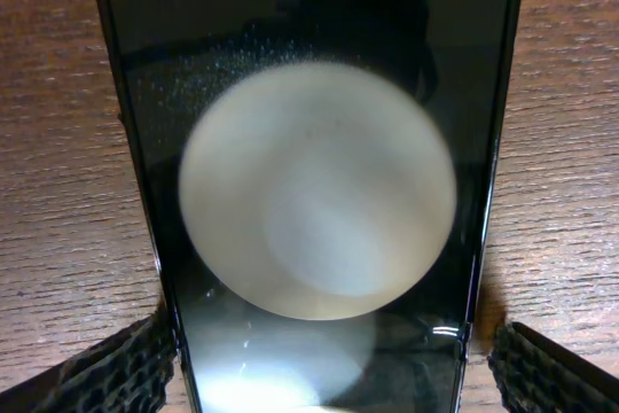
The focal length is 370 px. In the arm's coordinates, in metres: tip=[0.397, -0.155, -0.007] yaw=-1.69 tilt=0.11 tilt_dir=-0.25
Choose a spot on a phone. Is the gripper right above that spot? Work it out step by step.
Phone: at (376, 361)
Going straight down, the gripper lands at: (338, 338)
Gap right in the image ≈ 0.010 m
Gap up in the image ≈ -0.008 m
Image right, in the arm's axes = (cos(yaw), sin(yaw)) = (cos(-1.69), sin(-1.69)) = (-0.119, -0.993)
Image up, in the arm's axes = (-sin(yaw), cos(yaw)) = (0.993, -0.119)
Move = gap right · image right + gap up · image up = 0.010 · (-0.119, -0.993) + (-0.008) · (0.993, -0.119) = (-0.009, -0.009) m
New position = tip + move = (0.397, -0.155) + (-0.009, -0.009) = (0.388, -0.164) m
Distance to move = √((-0.009)² + (-0.009)²) = 0.013 m
Lined up (within 0.02 m)? 0.013 < 0.02, so yes
